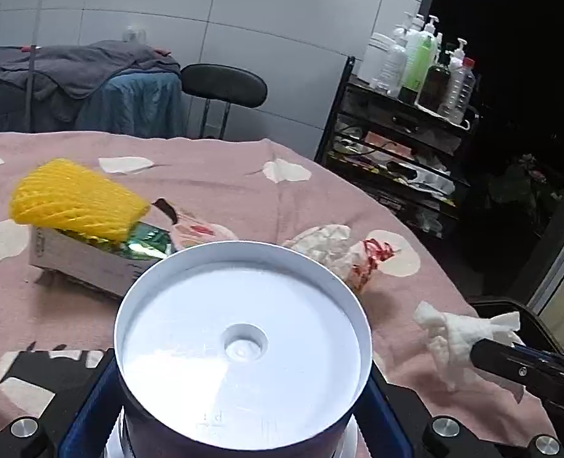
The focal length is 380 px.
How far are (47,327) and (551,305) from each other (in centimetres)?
194.8

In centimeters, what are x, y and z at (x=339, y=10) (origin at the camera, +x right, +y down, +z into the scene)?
(22.4, -77.7, 118.7)

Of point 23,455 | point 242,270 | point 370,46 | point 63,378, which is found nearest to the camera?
point 23,455

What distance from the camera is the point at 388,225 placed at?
0.433m

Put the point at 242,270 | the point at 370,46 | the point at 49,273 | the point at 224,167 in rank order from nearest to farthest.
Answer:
the point at 242,270 → the point at 49,273 → the point at 224,167 → the point at 370,46

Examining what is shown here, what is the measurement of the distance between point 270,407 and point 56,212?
7.40 inches

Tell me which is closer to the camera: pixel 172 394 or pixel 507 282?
pixel 172 394

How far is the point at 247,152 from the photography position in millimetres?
501

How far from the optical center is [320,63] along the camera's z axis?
128.7 centimetres

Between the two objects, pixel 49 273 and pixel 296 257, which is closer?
pixel 296 257

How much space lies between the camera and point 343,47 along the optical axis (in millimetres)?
1247

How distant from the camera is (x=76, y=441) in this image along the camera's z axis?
6.4cm

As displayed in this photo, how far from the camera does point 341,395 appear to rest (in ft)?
0.270

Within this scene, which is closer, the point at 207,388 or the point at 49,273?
the point at 207,388

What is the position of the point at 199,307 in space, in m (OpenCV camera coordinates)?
(-0.021, 0.020, 0.093)

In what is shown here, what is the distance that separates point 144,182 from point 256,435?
35.4 cm

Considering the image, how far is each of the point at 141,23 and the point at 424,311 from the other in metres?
1.525

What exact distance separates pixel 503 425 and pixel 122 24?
65.67 inches

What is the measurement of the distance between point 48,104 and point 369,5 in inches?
42.40

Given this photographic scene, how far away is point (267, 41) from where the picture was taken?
127.6 cm

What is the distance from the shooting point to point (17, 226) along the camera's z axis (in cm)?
28.9

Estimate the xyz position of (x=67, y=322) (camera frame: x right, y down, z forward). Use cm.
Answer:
(-13.8, 6.0, 21.3)

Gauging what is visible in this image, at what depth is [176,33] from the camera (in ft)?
4.257
